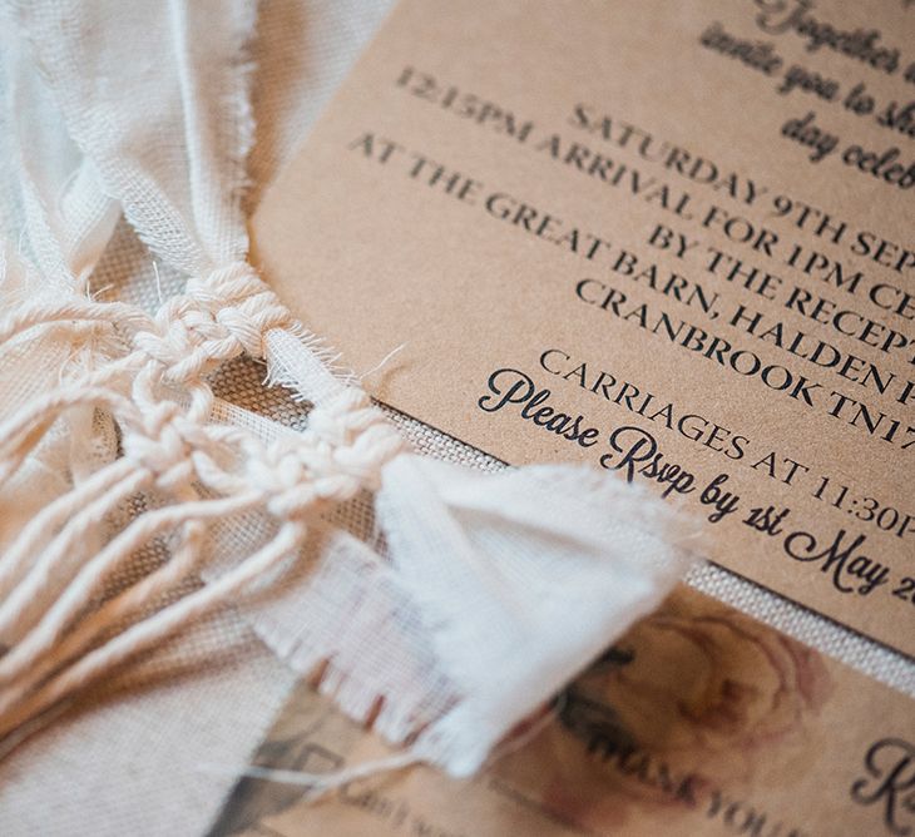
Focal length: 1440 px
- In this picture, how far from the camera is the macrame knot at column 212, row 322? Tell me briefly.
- It's roughly 15.2 centimeters from the lens.
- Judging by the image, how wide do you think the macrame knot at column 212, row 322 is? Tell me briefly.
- 0.9 centimeters, roughly.
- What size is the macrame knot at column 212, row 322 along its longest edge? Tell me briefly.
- Best guess, 1.5 centimeters.
